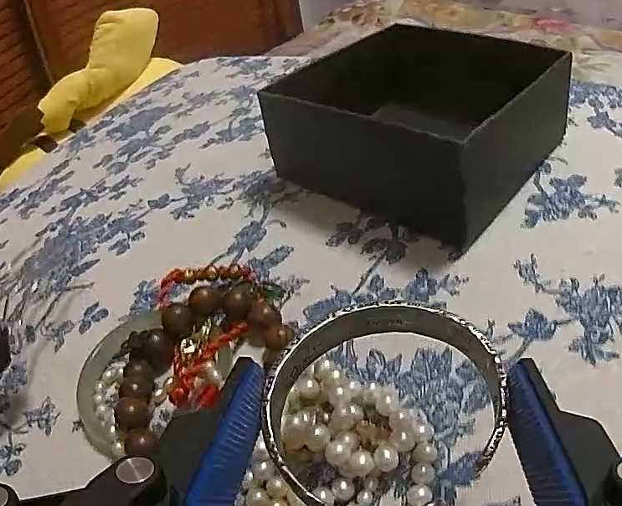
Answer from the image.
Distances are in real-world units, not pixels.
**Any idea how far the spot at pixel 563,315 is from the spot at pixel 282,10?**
144.1 centimeters

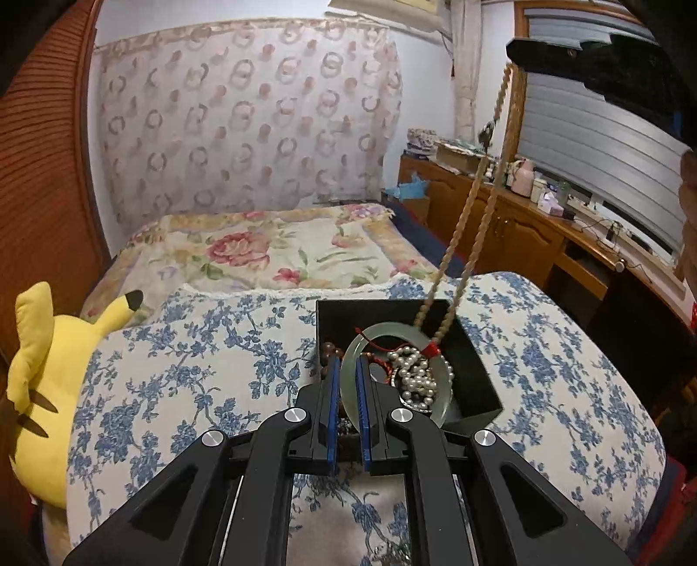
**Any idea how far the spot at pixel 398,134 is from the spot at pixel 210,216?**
164.7 centimeters

